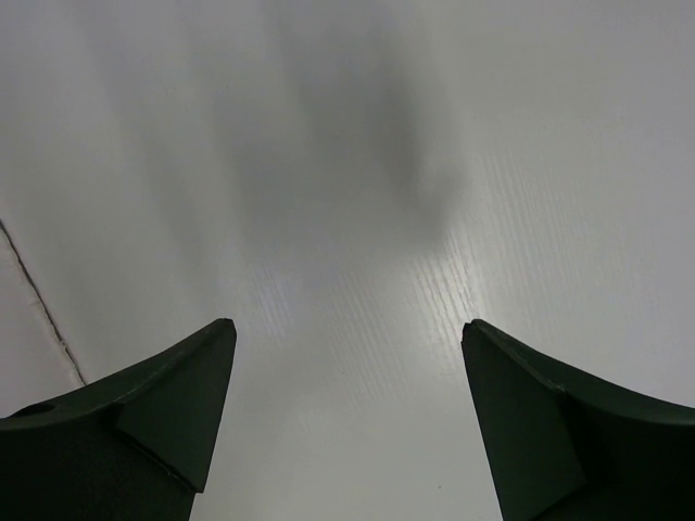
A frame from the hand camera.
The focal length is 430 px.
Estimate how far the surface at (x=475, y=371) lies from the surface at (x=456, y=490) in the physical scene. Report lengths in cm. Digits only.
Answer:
23.7
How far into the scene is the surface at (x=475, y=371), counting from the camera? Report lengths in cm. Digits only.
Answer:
13.3
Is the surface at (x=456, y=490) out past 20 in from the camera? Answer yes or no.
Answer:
No.
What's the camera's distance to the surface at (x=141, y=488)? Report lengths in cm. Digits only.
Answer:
8.4
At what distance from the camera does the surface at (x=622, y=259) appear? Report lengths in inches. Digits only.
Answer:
10.7
